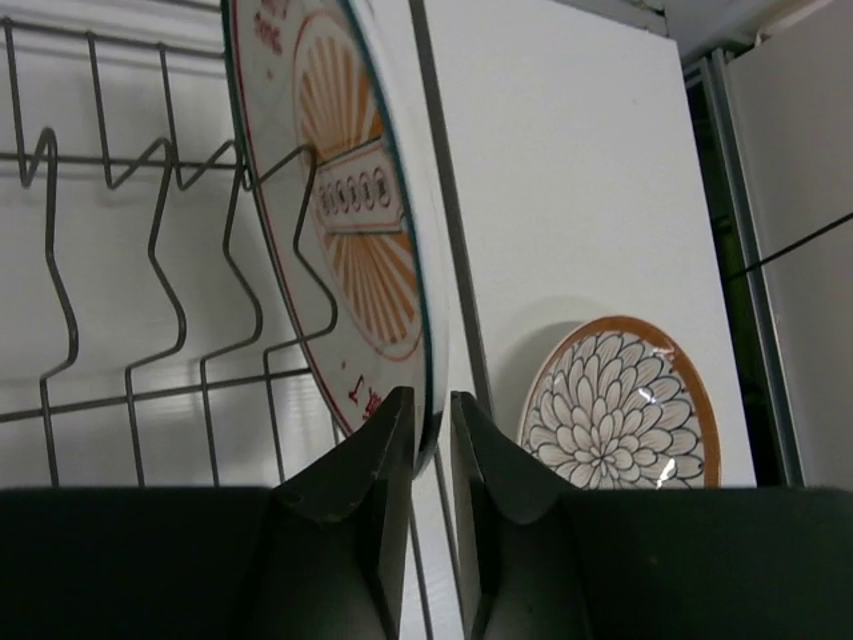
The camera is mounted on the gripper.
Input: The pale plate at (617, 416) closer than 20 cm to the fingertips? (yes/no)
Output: No
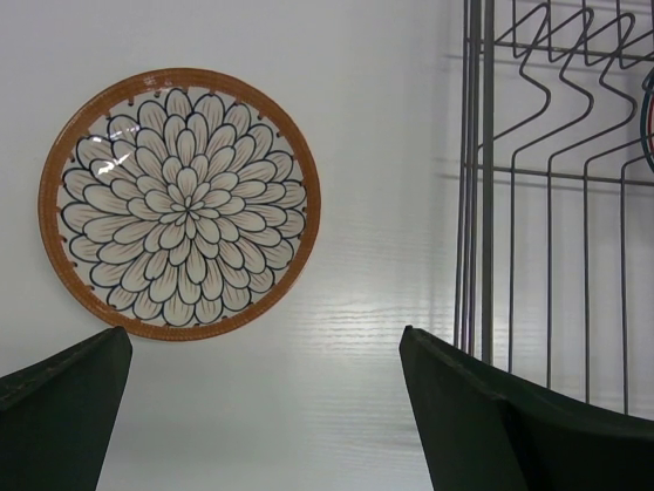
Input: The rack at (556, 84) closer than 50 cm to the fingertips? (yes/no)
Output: Yes
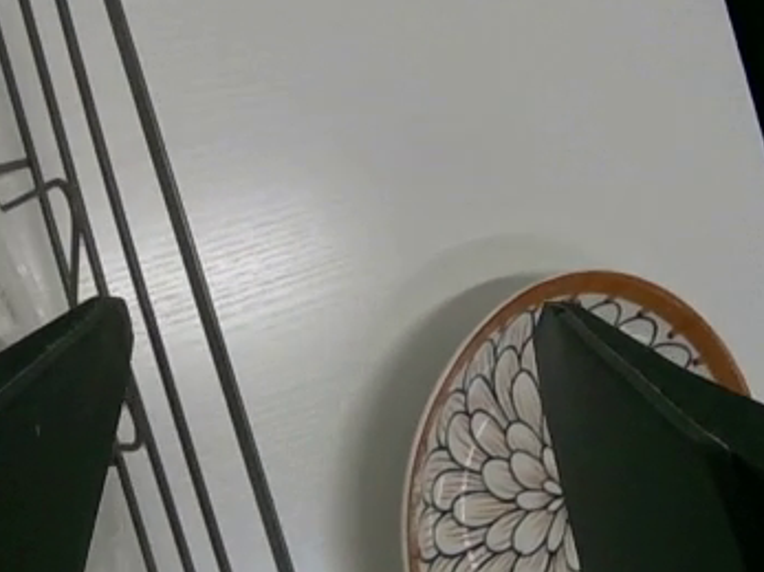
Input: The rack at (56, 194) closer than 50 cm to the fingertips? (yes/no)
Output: Yes
